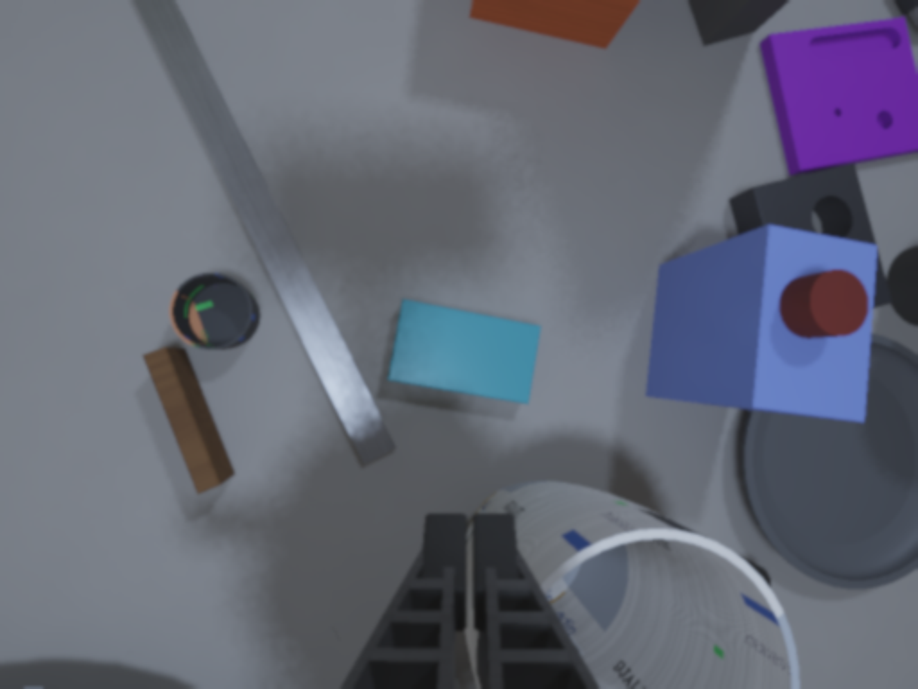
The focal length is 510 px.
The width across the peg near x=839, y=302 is 2.4 centimetres.
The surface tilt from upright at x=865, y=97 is 90°.
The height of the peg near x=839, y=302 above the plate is 1.4 centimetres.
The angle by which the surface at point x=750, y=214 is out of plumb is 1°.
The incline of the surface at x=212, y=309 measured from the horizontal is 0°.
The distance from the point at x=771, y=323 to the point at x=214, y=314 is 23.3 centimetres.
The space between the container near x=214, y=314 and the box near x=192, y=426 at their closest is 0.6 centimetres.
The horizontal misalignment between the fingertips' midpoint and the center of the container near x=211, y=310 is 10.6 centimetres.
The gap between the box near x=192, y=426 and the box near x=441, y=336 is 7.9 centimetres.
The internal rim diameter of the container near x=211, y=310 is 3.1 centimetres.
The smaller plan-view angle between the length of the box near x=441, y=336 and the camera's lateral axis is 10°.
